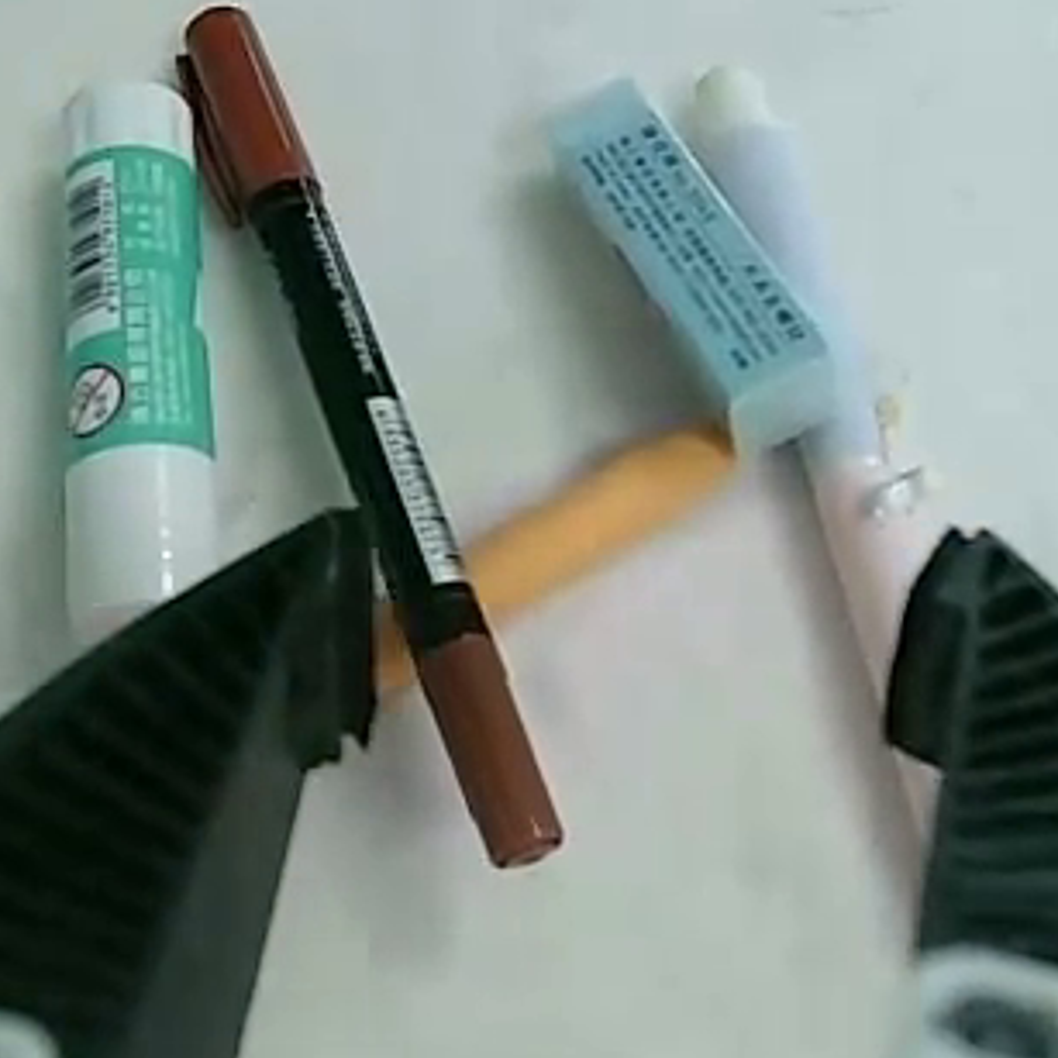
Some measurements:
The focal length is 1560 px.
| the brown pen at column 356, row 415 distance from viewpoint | 0.193 m |
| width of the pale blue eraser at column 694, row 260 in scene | 0.015 m |
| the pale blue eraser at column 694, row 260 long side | 0.055 m |
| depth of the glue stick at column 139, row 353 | 0.196 m |
